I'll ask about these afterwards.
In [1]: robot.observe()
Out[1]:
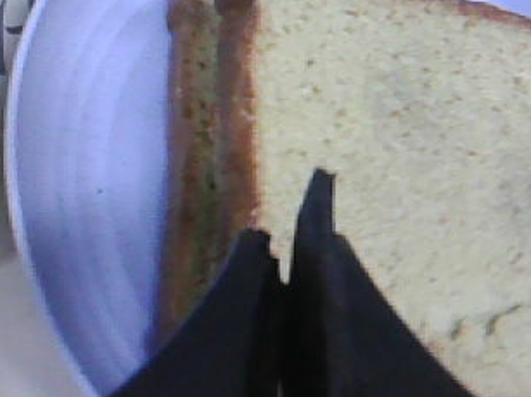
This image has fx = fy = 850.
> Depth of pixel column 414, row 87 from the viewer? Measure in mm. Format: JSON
{"value_mm": 223}
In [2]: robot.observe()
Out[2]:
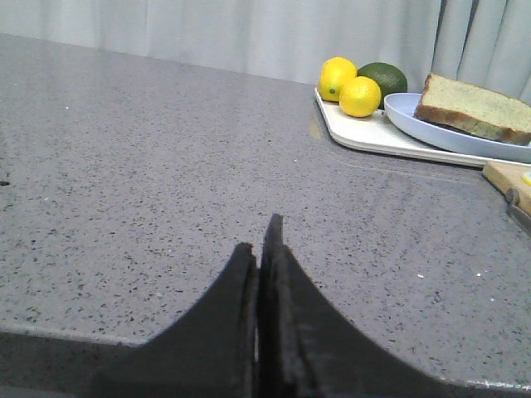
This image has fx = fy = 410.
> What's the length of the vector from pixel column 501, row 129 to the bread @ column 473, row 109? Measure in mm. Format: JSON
{"value_mm": 44}
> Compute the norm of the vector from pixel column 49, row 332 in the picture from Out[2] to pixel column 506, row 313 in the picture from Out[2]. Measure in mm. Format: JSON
{"value_mm": 247}
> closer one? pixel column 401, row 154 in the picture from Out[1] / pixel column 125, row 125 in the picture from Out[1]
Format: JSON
{"value": "pixel column 401, row 154 in the picture from Out[1]"}
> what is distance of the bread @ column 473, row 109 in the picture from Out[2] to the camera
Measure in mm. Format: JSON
{"value_mm": 511}
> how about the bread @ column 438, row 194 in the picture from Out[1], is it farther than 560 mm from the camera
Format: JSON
{"value": false}
